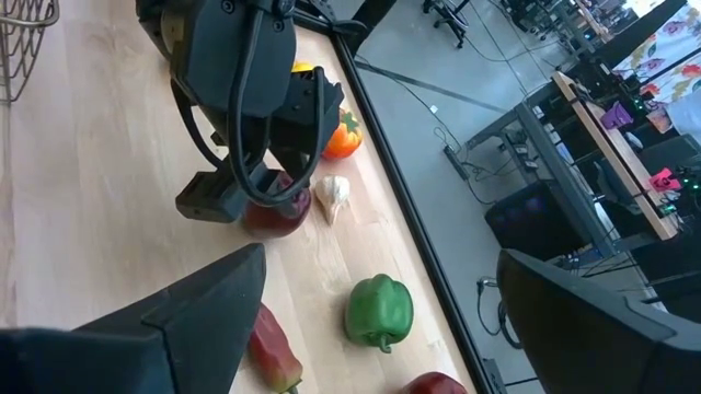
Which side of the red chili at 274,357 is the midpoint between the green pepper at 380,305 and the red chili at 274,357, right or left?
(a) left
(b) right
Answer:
b
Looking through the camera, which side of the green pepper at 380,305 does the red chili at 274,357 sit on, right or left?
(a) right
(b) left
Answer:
b
